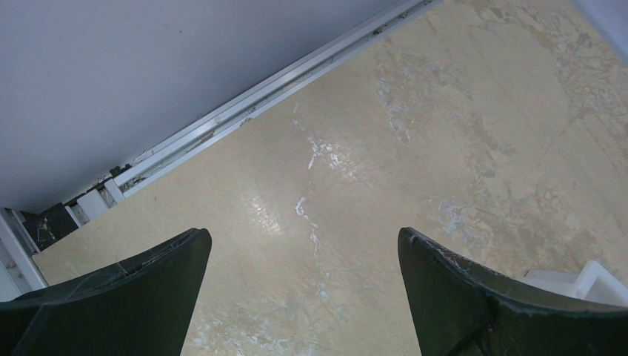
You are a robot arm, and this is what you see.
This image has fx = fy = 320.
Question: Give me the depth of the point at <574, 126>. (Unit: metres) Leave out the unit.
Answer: 0.396

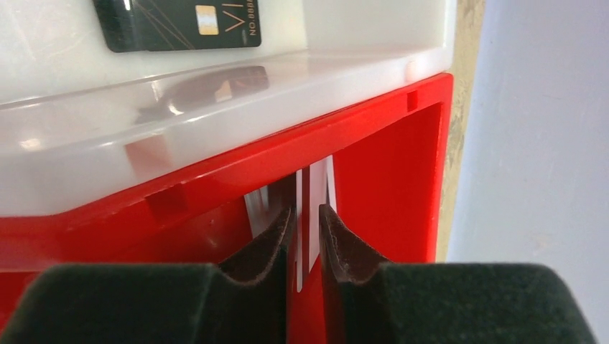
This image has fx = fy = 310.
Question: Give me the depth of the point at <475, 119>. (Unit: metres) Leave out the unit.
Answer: 0.382

